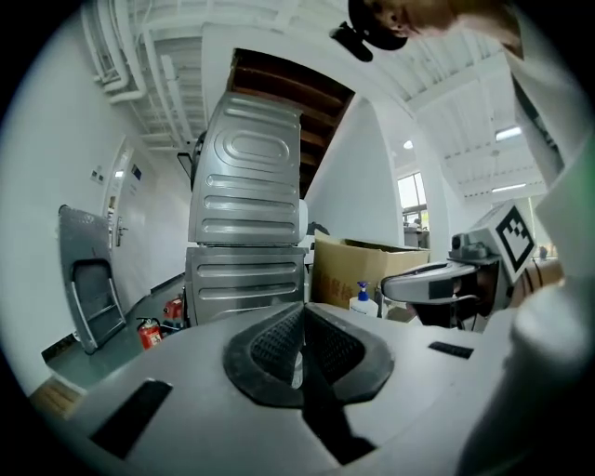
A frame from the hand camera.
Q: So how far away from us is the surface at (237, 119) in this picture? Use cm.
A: 53.7
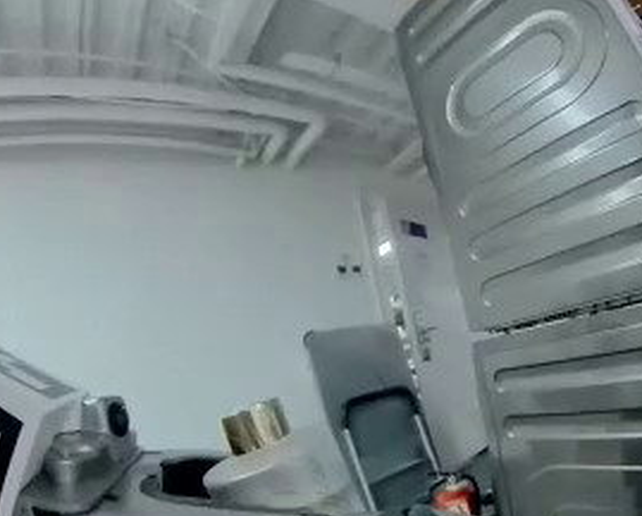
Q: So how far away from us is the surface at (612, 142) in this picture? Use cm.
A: 43.9
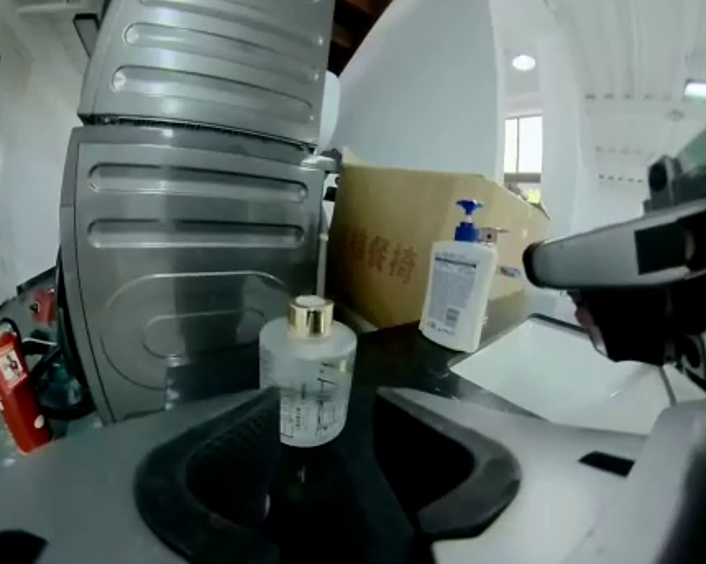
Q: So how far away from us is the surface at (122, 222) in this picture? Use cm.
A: 30.1
